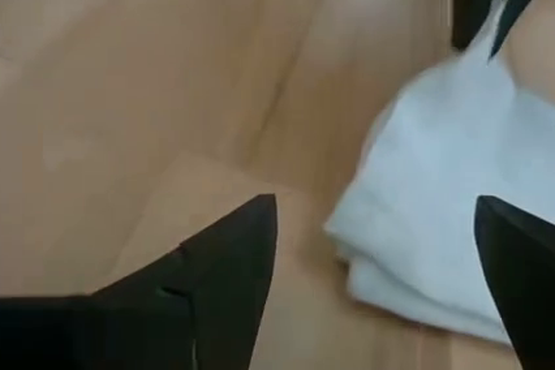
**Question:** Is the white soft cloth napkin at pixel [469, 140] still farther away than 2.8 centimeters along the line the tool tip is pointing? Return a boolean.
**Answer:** True

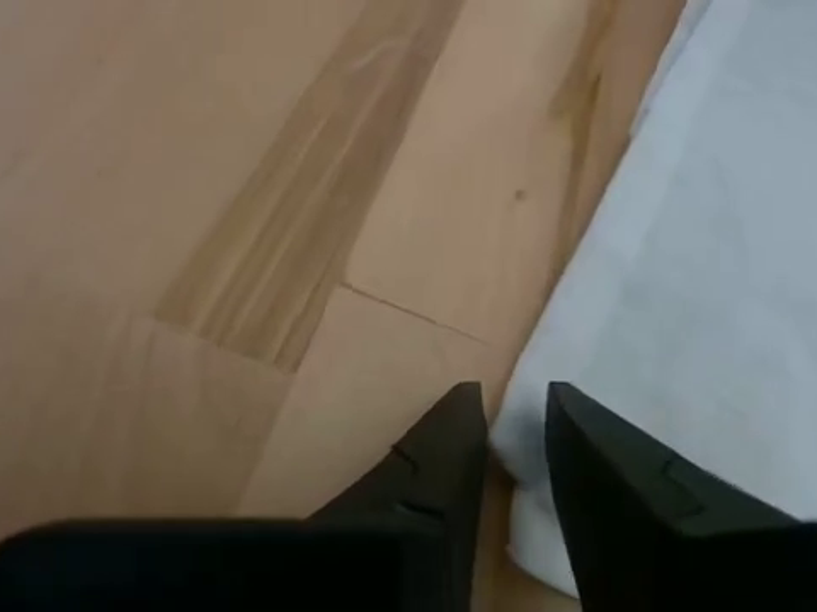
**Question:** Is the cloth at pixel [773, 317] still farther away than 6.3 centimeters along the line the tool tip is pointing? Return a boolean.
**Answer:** False

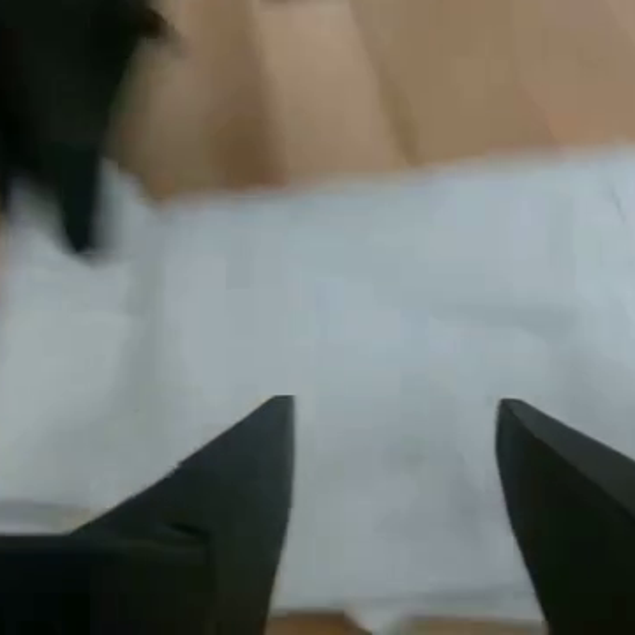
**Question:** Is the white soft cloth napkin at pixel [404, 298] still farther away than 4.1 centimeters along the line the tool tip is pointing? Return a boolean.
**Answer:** True

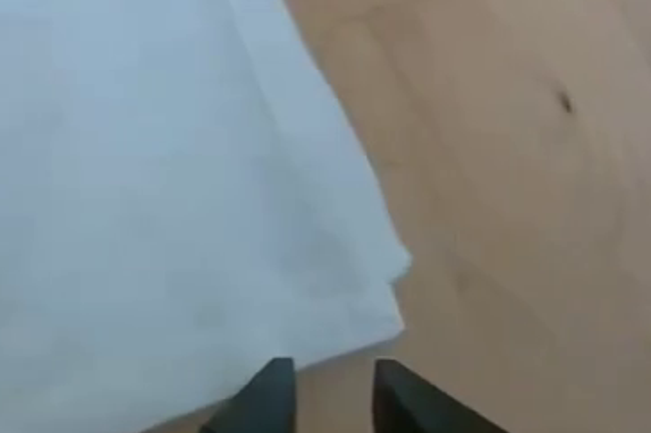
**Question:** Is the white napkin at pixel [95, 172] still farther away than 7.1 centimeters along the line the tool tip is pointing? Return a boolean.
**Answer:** False

